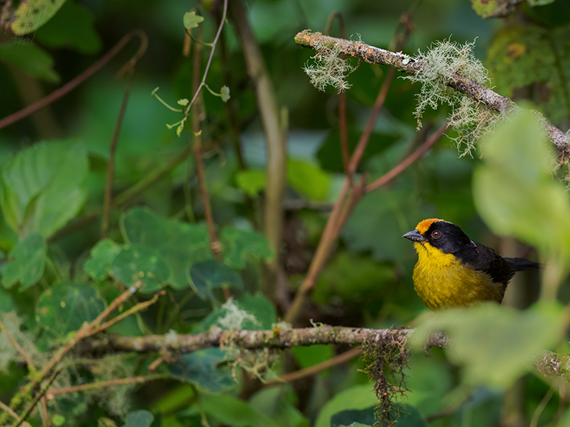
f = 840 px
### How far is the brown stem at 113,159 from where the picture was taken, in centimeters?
approx. 105.0 cm

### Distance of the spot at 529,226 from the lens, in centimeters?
approx. 49.5 cm

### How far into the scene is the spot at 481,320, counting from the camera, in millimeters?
approx. 490 mm

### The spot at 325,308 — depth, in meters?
approx. 1.201 m

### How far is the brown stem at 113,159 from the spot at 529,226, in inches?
approx. 27.6 in

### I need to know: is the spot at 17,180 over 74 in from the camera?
no

